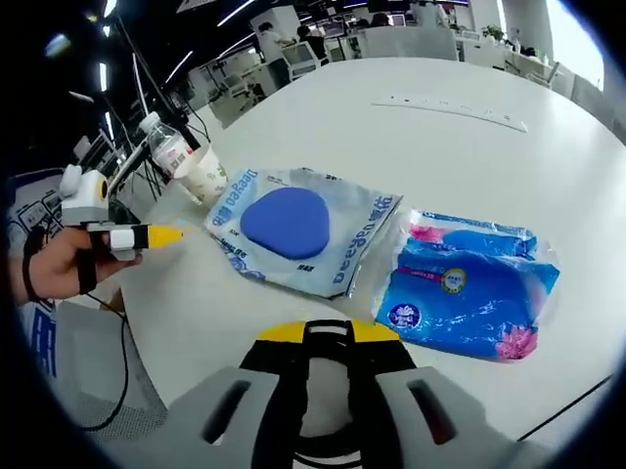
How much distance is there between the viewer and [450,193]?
17.3 centimetres

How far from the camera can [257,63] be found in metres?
3.210

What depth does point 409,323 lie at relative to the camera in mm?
119

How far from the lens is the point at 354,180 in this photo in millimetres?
222

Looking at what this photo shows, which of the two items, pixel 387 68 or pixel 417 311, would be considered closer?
pixel 417 311

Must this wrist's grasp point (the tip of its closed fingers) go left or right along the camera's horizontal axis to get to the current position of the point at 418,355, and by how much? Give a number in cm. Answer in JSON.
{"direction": "right", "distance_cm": 5.2}

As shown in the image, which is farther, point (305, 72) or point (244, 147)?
point (305, 72)

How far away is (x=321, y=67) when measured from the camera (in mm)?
746

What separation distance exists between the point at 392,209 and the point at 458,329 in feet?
0.345

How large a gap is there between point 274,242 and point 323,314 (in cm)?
8.0

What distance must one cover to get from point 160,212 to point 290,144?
0.335 m

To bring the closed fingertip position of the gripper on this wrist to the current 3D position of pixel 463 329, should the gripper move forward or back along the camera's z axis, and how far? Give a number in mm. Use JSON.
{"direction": "back", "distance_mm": 26}

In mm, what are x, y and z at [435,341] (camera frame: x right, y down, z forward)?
(73, 74, 106)

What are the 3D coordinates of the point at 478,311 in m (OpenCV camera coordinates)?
(0.105, 0.056, 0.102)

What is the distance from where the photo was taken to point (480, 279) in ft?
0.346

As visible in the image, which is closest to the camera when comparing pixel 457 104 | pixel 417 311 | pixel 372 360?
pixel 372 360

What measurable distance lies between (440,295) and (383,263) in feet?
0.172

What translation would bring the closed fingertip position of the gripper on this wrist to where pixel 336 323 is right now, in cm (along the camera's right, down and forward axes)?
(-0.2, 1.4, 1.0)

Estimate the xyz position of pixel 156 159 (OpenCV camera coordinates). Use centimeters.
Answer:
(-24.7, -10.2, 21.9)

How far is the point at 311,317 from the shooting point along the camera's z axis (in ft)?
0.485

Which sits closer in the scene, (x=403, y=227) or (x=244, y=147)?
(x=403, y=227)

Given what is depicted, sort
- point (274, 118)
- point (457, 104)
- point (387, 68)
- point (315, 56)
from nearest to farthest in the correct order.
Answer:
1. point (457, 104)
2. point (274, 118)
3. point (387, 68)
4. point (315, 56)

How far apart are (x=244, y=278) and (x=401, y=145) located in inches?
9.53

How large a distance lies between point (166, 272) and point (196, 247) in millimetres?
70

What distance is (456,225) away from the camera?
0.494ft

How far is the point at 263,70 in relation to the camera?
3.051 meters

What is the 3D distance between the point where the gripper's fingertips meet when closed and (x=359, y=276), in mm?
38
